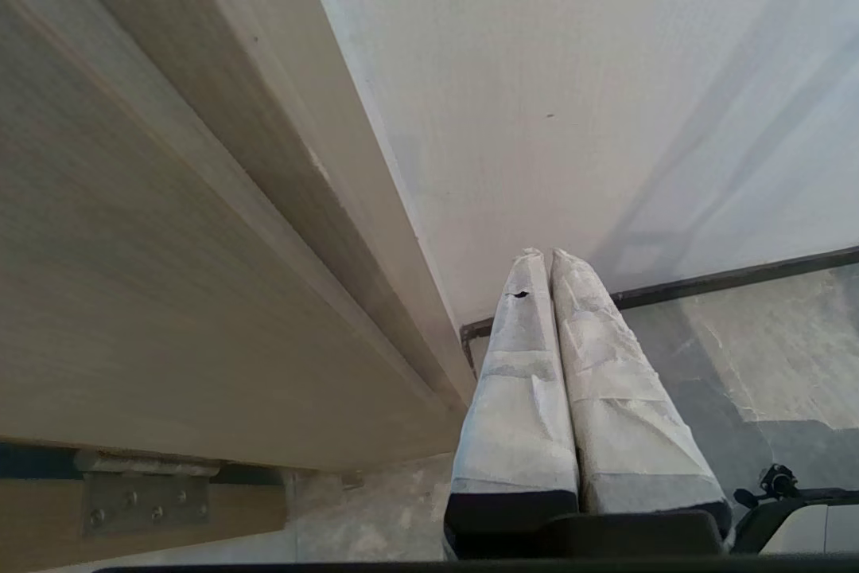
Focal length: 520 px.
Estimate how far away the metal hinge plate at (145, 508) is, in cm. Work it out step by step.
Physical size ≈ 4.0 cm
Endpoints: (145, 475), (145, 531)
Apparent size = 531 - 475 = 56 px
Depth = focal length * physical size / apparent size = 520 * 4.0 / 56 = 37.1 cm
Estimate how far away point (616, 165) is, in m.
0.427
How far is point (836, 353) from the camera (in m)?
0.741
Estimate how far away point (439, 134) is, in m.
0.346
